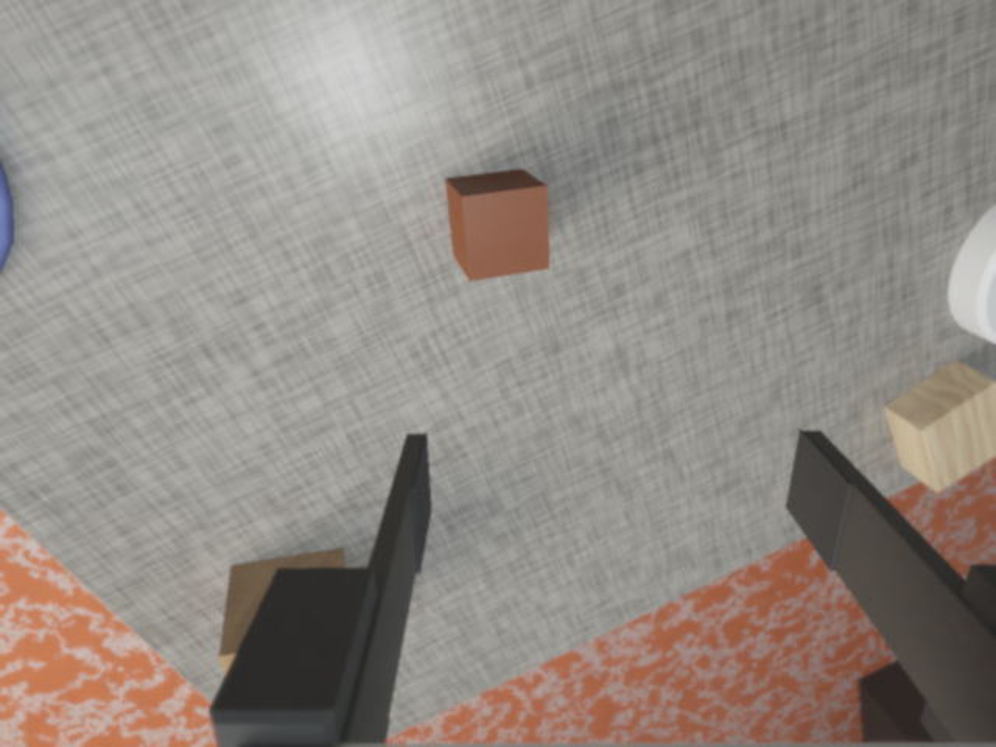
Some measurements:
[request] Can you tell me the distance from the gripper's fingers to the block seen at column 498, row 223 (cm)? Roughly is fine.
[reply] 12 cm
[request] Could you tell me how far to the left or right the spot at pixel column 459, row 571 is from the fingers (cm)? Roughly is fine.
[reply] Left 5 cm
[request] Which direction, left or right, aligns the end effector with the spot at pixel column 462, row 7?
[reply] Left
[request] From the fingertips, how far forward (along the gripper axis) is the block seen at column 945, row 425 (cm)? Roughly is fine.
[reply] 19 cm
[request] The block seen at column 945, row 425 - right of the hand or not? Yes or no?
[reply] Yes
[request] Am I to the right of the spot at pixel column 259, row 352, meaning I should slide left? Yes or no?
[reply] Yes
